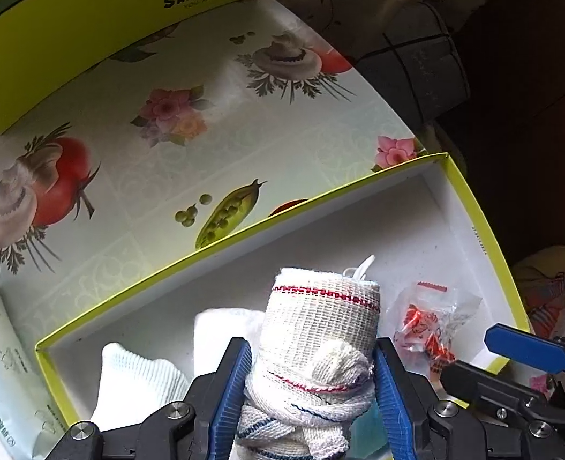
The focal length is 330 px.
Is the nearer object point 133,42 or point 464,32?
point 133,42

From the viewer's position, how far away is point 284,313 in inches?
3.97

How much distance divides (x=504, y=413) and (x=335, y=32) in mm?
420

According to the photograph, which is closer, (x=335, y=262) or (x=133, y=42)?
(x=335, y=262)

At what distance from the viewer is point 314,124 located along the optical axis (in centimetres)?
23.6

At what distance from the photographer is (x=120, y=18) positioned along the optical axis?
0.196 m

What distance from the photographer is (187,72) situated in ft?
0.754

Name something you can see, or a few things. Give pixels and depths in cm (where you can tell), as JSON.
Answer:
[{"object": "white rolled cloth", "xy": [321, 321], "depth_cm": 9.7}, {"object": "folded white cloth", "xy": [224, 332]}, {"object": "green box", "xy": [96, 10]}, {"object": "white sock", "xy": [133, 380], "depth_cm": 12.4}, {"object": "yellow-rimmed white tray", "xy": [363, 225], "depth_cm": 21.3}]

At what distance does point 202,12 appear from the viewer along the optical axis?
0.839ft

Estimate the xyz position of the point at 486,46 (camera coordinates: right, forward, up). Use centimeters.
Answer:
(47.8, 59.7, 46.5)

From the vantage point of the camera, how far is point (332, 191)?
179 millimetres

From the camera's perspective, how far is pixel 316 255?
200 millimetres

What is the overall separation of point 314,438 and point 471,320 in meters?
0.185

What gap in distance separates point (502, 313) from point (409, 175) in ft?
0.428

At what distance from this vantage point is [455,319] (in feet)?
0.586

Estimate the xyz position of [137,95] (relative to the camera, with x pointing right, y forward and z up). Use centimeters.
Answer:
(-10.8, 21.5, 10.1)

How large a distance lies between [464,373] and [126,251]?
0.636 feet

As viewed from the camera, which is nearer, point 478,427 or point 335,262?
point 478,427
